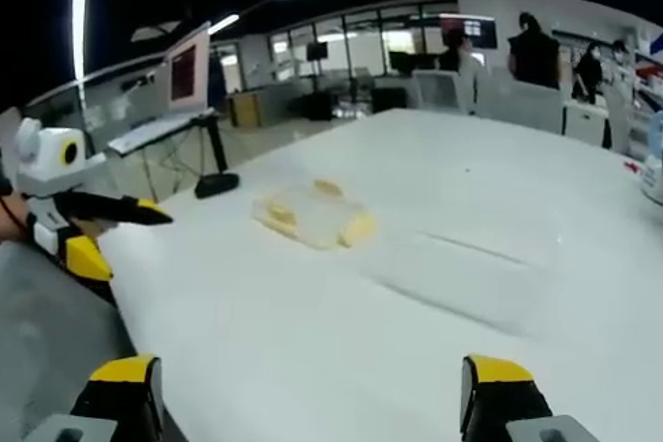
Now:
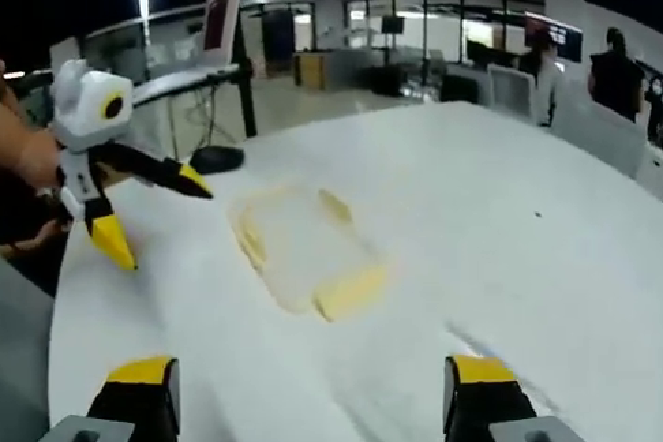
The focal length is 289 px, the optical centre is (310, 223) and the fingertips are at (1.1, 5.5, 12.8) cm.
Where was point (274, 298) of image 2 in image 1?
[306, 244]
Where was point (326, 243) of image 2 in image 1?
[330, 210]
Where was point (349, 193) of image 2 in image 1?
[332, 183]
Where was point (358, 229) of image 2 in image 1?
[348, 199]
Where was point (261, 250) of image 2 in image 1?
[290, 219]
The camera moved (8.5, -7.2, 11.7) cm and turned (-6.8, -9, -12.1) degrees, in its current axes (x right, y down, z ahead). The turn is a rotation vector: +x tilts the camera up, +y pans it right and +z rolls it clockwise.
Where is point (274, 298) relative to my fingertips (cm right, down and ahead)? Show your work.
In image 1: (306, 244)
Lens distortion: small
Without the rotation = (306, 244) rotated by (6.8, 9, 12.1) degrees = (351, 213)
Shift in y = 213 - 298 = -85 px
Pixels from centre = 213 - 223 = -10 px
Depth = (focal length * move down - pixels from centre * move ahead) / shift = (289 * (-7.2) - (-10) * 11.7) / (-85) = (-2080.8 - (-117)) / (-85) = -1963.8 / (-85) = 23.1 cm
Right of the camera = (x - centre x) * depth / focal length = (274 - 310) * 23.1 / 289 = -2.9 cm
Down from the camera = (y - centre y) * depth / focal length = (298 - 223) * 23.1 / 289 = 6.0 cm
From the fingertips = (right, down, depth) - fingertips = (-2.9, 6.0, 23.1) - (1.1, 5.5, 12.8) = (-4.0, 0.5, 10.3) cm
Is that point where the fingertips would close? no
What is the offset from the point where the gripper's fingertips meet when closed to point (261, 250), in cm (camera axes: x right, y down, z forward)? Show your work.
In image 1: (290, 219)
Lens distortion: small
Without the rotation = (290, 219) rotated by (6.8, 9, 12.1) degrees = (340, 185)
Shift in x = 340 - 261 = 79 px
Pixels from centre = 340 - 310 = 30 px
Depth = (focal length * move right - pixels from centre * move ahead) / shift = (289 * 8.5 - 30 * 11.7) / 79 = (2456.5 - 351) / 79 = 2105.5 / 79 = 26.7 cm
Right of the camera = (x - centre x) * depth / focal length = (261 - 310) * 26.7 / 289 = -4.5 cm
Down from the camera = (y - centre y) * depth / focal length = (250 - 223) * 26.7 / 289 = 2.5 cm
From the fingertips = (right, down, depth) - fingertips = (-4.5, 2.5, 26.7) - (1.1, 5.5, 12.8) = (-5.6, -3.0, 13.9) cm
Is that point where the fingertips would close? no
